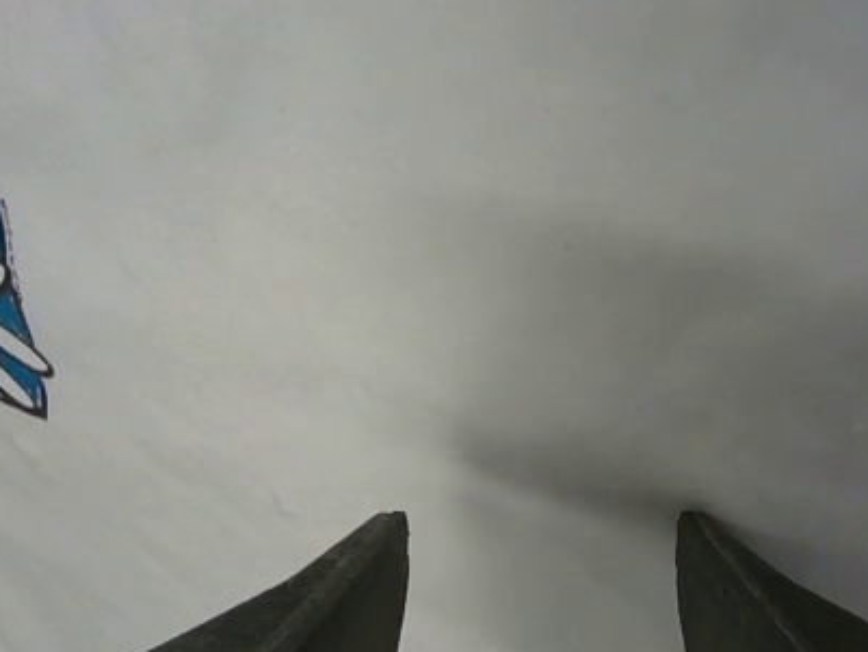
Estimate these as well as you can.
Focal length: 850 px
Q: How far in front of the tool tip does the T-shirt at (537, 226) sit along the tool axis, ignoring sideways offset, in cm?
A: Roughly 3.0 cm.
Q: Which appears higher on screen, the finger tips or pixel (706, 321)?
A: Pixel (706, 321).
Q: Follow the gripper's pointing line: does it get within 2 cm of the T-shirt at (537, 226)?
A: no
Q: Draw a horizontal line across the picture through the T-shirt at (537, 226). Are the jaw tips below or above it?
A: Below.
